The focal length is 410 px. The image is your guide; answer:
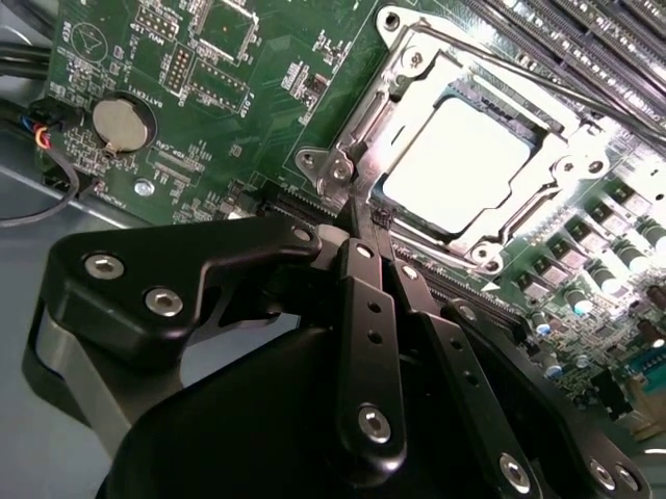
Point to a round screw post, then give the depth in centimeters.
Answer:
(339, 169), 15.6 centimeters

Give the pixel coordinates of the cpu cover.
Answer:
(541, 187)

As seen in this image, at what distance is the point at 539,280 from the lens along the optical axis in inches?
7.16

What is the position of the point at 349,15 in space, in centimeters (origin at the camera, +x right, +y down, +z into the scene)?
(0.6, -7.5, 13.1)

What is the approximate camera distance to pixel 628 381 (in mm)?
217

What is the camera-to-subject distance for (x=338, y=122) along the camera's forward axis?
0.151 meters

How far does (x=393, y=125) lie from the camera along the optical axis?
0.143m

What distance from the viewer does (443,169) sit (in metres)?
0.151

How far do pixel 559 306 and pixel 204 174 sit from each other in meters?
0.173

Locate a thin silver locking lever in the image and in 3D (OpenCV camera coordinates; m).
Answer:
(541,78), at (0.071, -0.057, 0.137)

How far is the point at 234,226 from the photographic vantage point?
99 millimetres

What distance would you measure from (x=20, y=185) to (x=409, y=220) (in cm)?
15.6

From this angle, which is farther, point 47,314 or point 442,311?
point 442,311

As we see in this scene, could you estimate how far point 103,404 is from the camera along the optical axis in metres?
0.065

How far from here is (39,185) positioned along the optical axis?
0.165 m

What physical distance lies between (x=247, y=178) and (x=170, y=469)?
12.8 centimetres

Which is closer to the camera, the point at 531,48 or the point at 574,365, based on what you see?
the point at 531,48

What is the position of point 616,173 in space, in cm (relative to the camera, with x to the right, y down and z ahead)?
(10.9, -2.8, 15.6)

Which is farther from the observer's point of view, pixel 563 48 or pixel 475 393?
pixel 563 48
